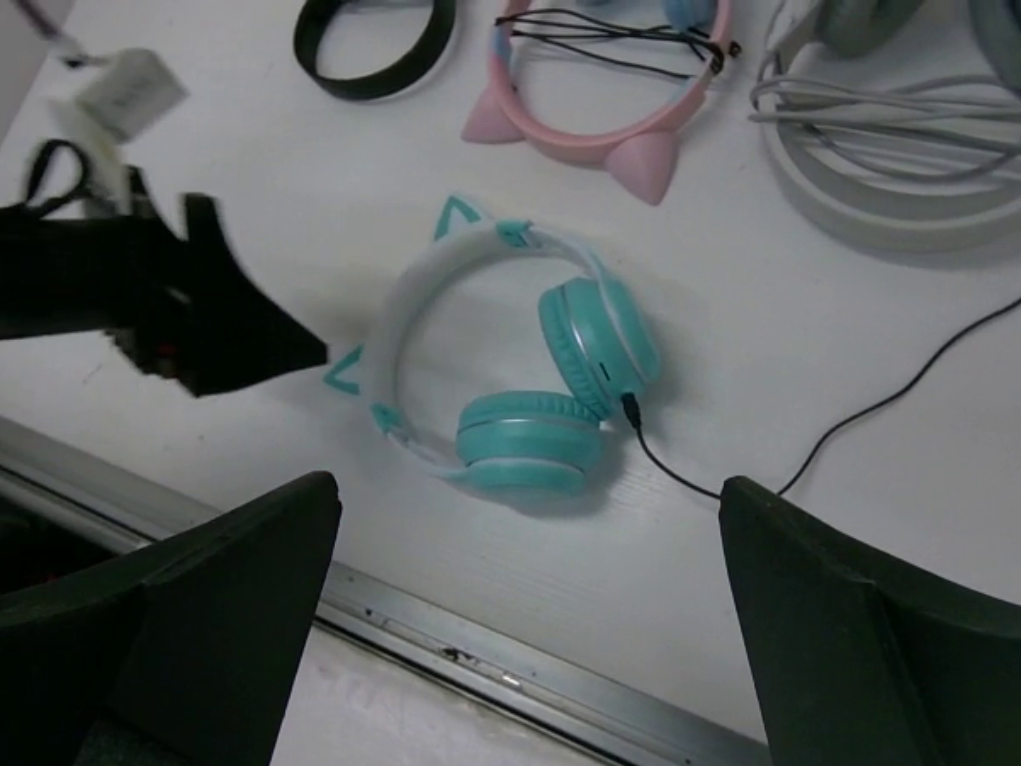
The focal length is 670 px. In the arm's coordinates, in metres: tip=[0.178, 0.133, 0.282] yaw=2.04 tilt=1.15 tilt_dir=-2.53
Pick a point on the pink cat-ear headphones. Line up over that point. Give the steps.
Pink cat-ear headphones: pixel (636, 153)
Going straight down, the gripper lands at: (678, 547)
Error right in the image: about -0.014 m
Error up in the image: about 0.259 m
Image right, in the arm's axes = (cos(yaw), sin(yaw)) = (cos(2.04), sin(2.04)) = (-0.452, 0.892)
Image up, in the arm's axes = (-sin(yaw), cos(yaw)) = (-0.892, -0.452)
Move = error right * image right + error up * image up = -0.014 * (-0.452, 0.892) + 0.259 * (-0.892, -0.452) = (-0.225, -0.130) m
Goal = tip + move = (0.178, 0.133) + (-0.225, -0.130) = (-0.047, 0.003) m
Distance to move = sqrt((-0.225)^2 + (-0.130)^2) = 0.260 m
Lined up already (within 0.02 m)? 0.260 >= 0.02, so no
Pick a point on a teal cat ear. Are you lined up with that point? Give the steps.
Teal cat ear: pixel (462, 213)
Going straight down, the gripper lands at: (678, 547)
Error right in the image: about -0.147 m
Error up in the image: about 0.244 m
Image right, in the arm's axes = (cos(yaw), sin(yaw)) = (cos(2.04), sin(2.04)) = (-0.452, 0.892)
Image up, in the arm's axes = (-sin(yaw), cos(yaw)) = (-0.892, -0.452)
Move = error right * image right + error up * image up = -0.147 * (-0.452, 0.892) + 0.244 * (-0.892, -0.452) = (-0.151, -0.241) m
Goal = tip + move = (0.178, 0.133) + (-0.151, -0.241) = (0.027, -0.108) m
Distance to move = sqrt((-0.151)^2 + (-0.241)^2) = 0.284 m
Lined up (within 0.02 m)? 0.284 >= 0.02, so no
